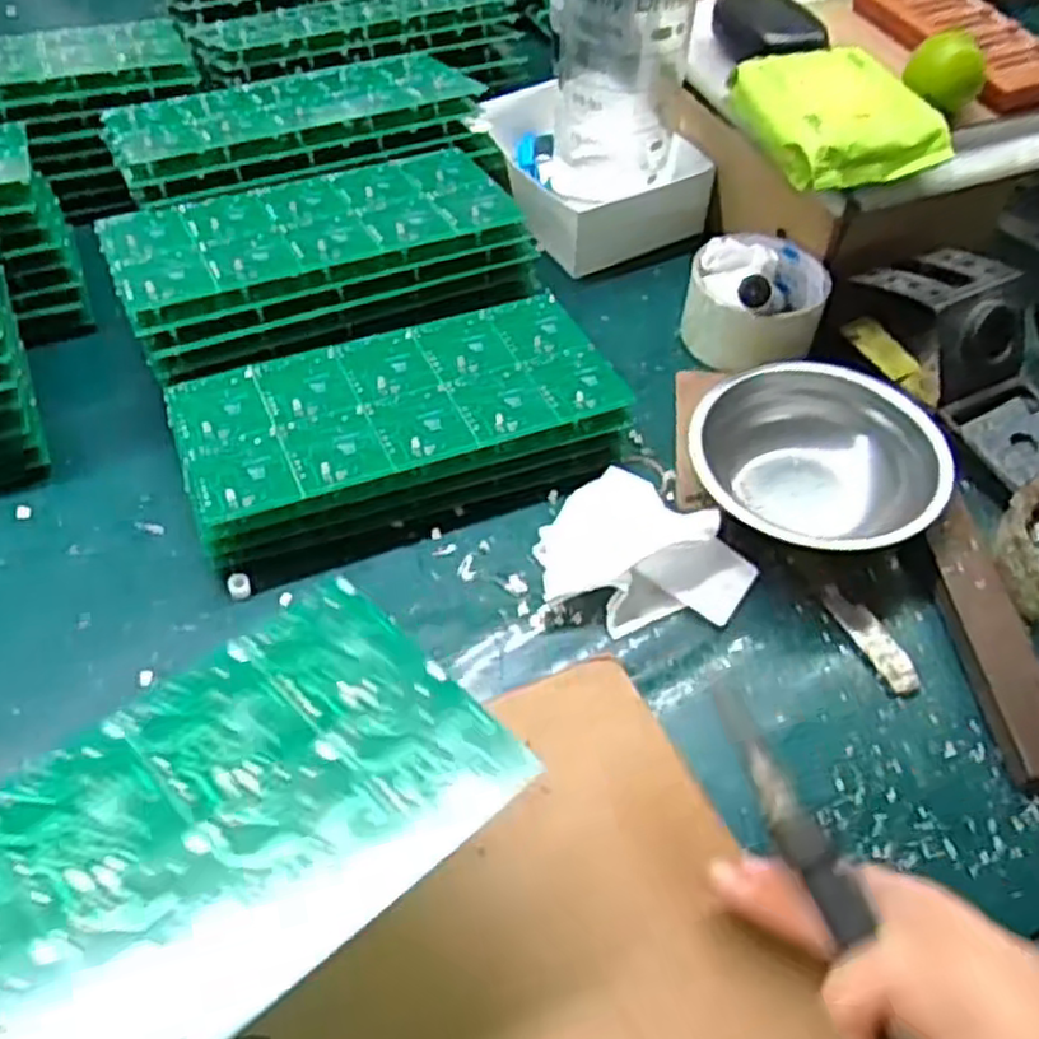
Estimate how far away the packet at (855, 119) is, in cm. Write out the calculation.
Opposite edges: (749, 136), (940, 112)
Physical span: about 11.2 cm
Span in the image = sqrt((940 - 749)^2 + (136 - 112)^2) = 193 px
Focal length: about 950 px
Depth = focal length * physical span / span in the image = 950 * 11.2 / 193 = 55.1 cm
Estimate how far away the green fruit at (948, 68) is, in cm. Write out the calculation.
Opposite edges: (974, 37), (925, 101)
Physical span: about 4.7 cm
Span in the image = sqrt((974 - 925)^2 + (101 - 37)^2) = 81 px
Depth = focal length * physical span / span in the image = 950 * 4.7 / 81 = 55.1 cm
